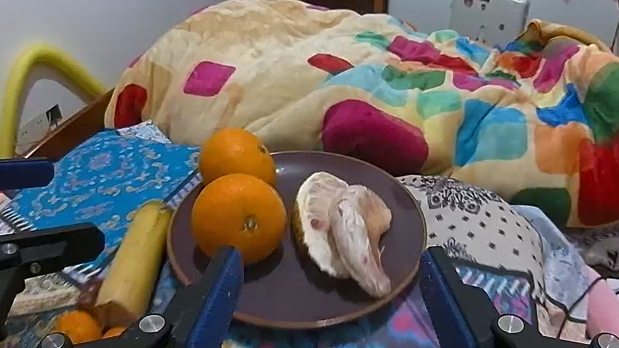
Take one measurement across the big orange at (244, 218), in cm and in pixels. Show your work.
Real span: about 6.3 cm
Edge pixels: (193, 208), (285, 227)
Apparent span = sqrt((285 - 193)^2 + (227 - 208)^2) = 94 px
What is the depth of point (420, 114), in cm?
54.5
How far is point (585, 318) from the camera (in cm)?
35.1
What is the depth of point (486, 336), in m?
0.07
